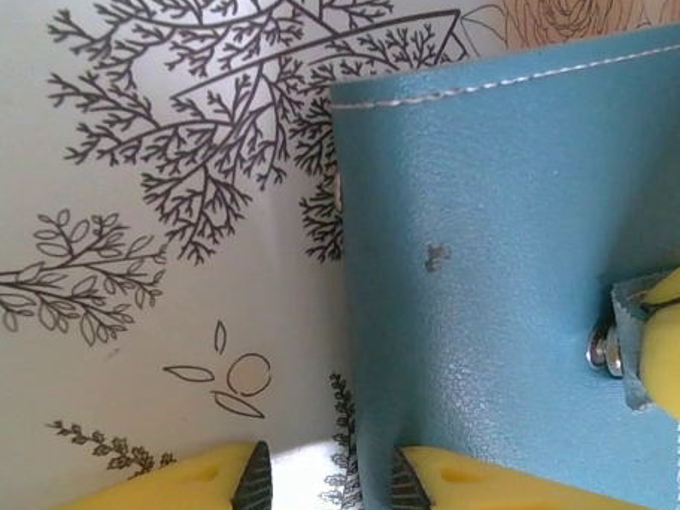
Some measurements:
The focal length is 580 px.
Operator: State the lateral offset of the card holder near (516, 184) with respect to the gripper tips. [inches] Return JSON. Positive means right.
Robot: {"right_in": 1.0}
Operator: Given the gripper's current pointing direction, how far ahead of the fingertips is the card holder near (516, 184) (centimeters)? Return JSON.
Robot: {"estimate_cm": 1.0}
